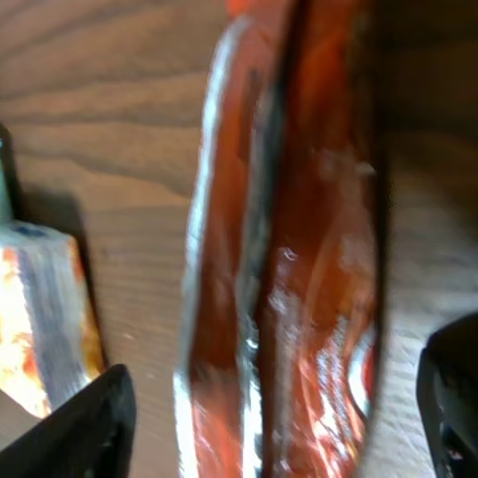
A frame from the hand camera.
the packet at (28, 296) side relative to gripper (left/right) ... left
